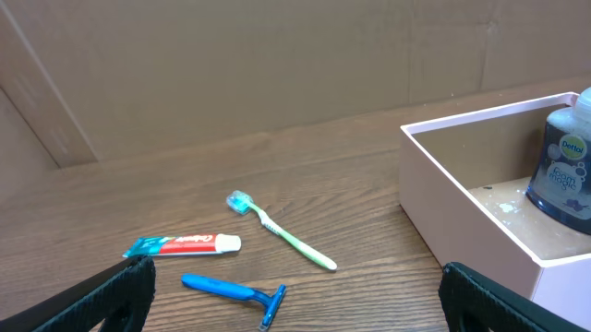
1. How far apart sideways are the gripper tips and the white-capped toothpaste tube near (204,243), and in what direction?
Left 10.4 centimeters
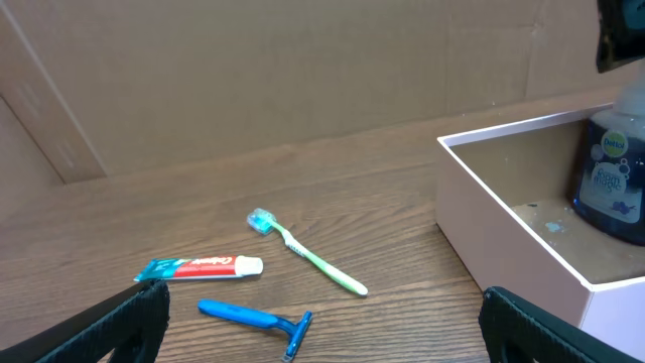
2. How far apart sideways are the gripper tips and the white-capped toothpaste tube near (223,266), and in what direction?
Left 10.4 centimeters
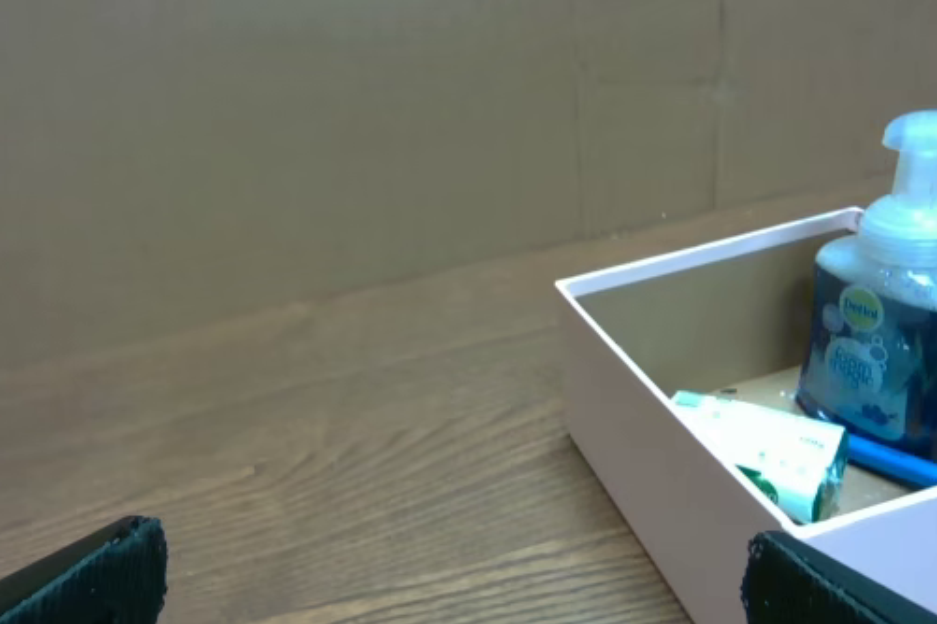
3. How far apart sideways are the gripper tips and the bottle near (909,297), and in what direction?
Right 20.6 centimeters
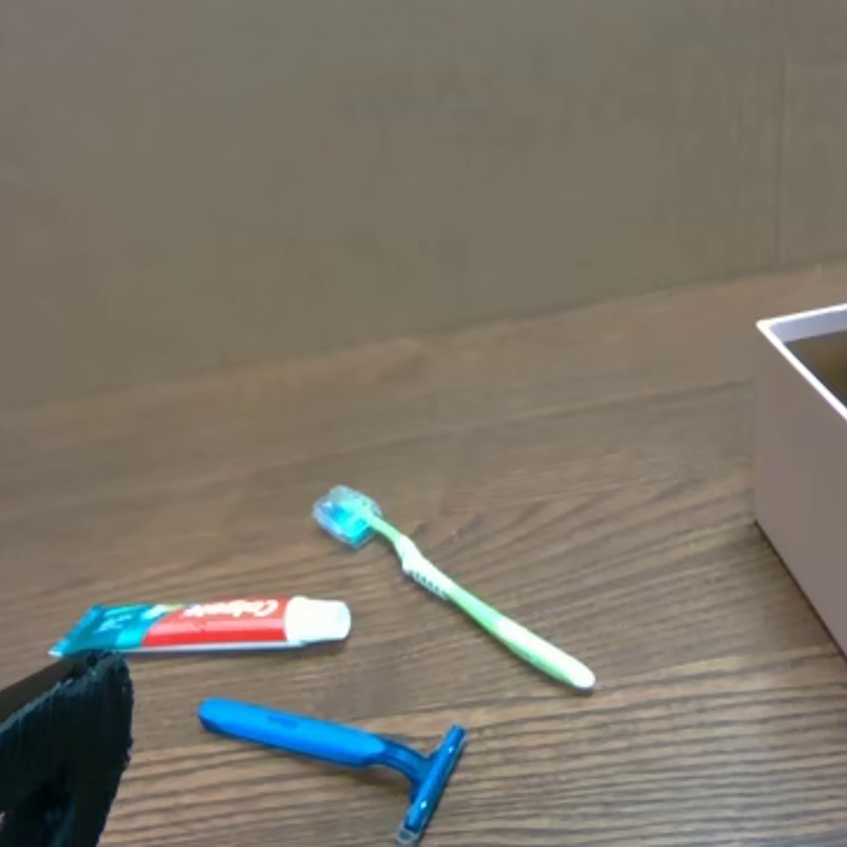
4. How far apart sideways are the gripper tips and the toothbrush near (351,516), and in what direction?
Left 7.4 centimeters
